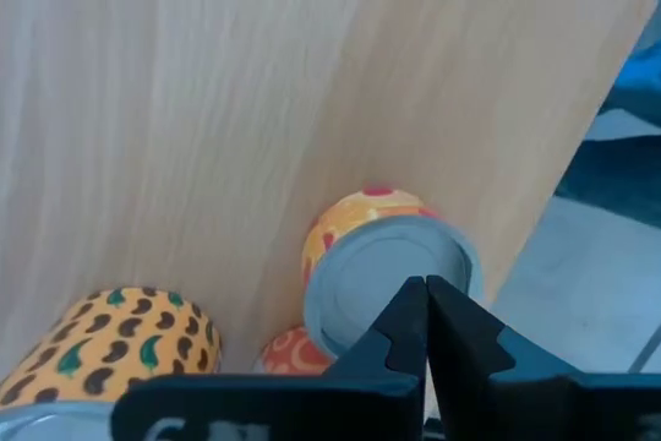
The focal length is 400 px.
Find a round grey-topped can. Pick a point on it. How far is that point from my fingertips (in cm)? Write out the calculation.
Where the fingertips would meet: pixel (419, 293), depth ≈ 11.0 cm
Round grey-topped can: pixel (402, 246), depth ≈ 14.4 cm
Ahead = object depth - fingertip depth = 14.4 - 11.0 = 3.4 cm
Right of the fingertips ≈ -0.3 cm
Down from the fingertips ≈ -1.1 cm
Straight-line distance = √(ahead² + right² + down²) = √(3.4² + (-0.3)² + (-1.1)²) = 3.6 cm
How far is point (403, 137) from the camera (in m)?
0.16
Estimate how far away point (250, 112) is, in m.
0.14
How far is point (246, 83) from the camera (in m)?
0.14
